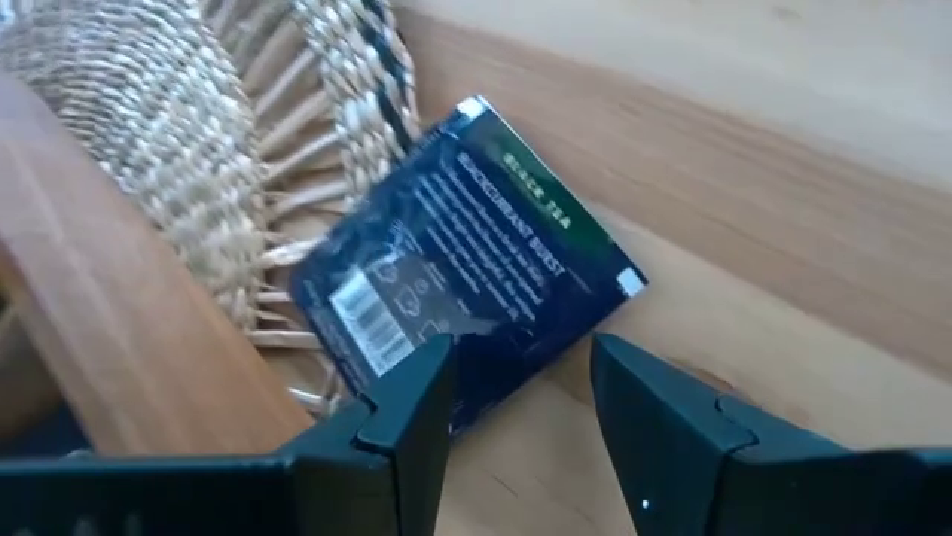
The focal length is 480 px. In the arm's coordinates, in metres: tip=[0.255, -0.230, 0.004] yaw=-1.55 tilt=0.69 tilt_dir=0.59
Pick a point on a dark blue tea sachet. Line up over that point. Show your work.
Dark blue tea sachet: at (463, 255)
Where the gripper would land: (537, 353)
Gap right in the picture ≈ -0.016 m
Gap up in the picture ≈ 0.024 m
Picture right, in the arm's axes = (cos(yaw), sin(yaw)) = (cos(-1.55), sin(-1.55)) = (0.021, -1.000)
Picture up, in the arm's axes = (-sin(yaw), cos(yaw)) = (1.000, 0.021)
Move = gap right · picture right + gap up · picture up = -0.016 · (0.021, -1.000) + 0.024 · (1.000, 0.021) = (0.024, 0.017) m
New position = tip + move = (0.255, -0.230) + (0.024, 0.017) = (0.279, -0.213) m
Length of the move = √(0.024² + 0.017²) = 0.029 m
Lined up to begin with (within 0.02 m)? 0.029 ≥ 0.02, so no
